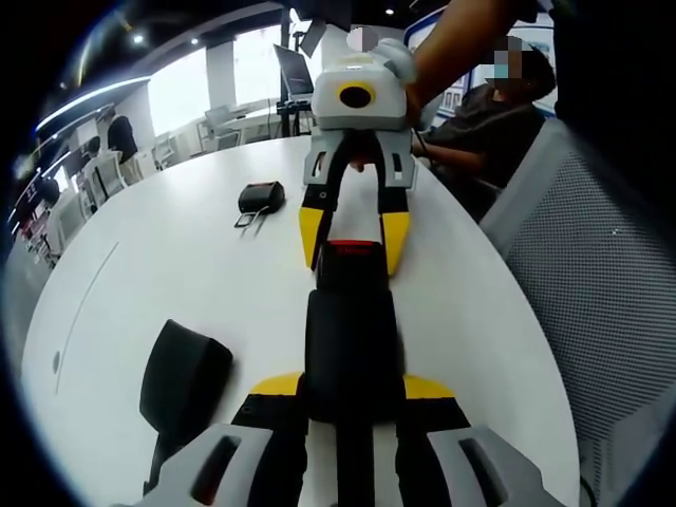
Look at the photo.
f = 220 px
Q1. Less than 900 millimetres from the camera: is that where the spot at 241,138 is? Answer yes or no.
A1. no

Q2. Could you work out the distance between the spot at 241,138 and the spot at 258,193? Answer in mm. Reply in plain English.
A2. Roughly 1802 millimetres in a straight line.

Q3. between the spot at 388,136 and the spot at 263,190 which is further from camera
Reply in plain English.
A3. The spot at 263,190.

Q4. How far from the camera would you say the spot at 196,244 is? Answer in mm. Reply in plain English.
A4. Around 209 millimetres.

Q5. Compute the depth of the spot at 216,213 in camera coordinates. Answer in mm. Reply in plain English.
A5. Roughly 253 millimetres from the viewpoint.

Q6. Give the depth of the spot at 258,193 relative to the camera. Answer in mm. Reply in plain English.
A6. I'd estimate 231 millimetres.

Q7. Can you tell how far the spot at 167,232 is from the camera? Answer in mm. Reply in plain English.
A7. Around 231 millimetres.

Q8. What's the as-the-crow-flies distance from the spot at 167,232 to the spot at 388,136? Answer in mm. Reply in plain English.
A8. That's roughly 299 millimetres.

